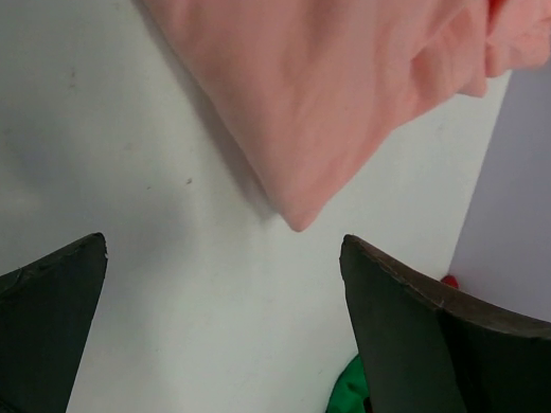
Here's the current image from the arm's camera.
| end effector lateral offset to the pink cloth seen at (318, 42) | 1.6 in right |
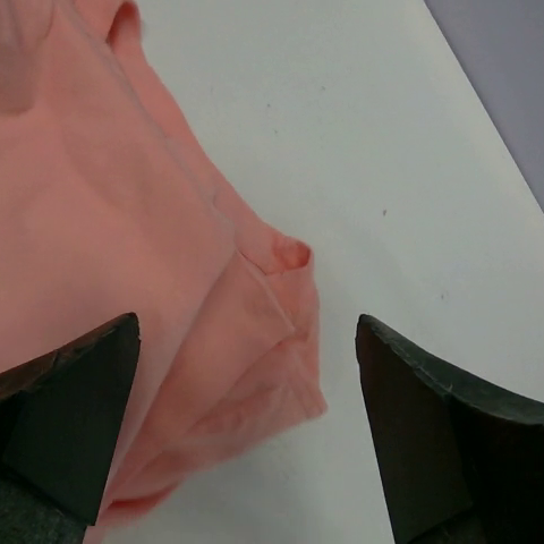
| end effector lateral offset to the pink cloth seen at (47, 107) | 3.1 in left |
